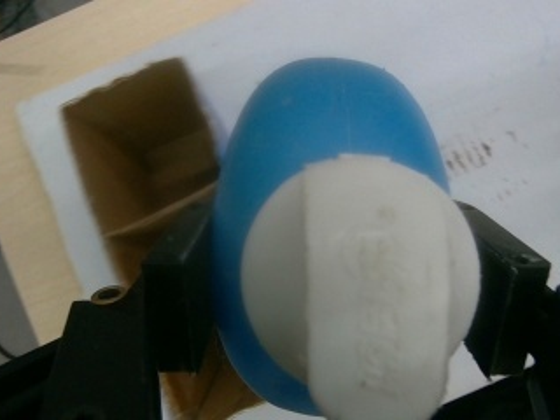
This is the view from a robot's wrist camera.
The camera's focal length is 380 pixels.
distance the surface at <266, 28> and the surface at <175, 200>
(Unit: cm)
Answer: 22.2 cm.
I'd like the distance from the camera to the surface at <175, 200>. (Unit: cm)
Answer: 41.7 cm.
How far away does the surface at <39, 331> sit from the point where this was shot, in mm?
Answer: 447 mm.
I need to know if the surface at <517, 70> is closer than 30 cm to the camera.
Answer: No.
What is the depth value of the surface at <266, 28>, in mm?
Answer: 436 mm.
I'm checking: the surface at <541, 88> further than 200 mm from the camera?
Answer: Yes.
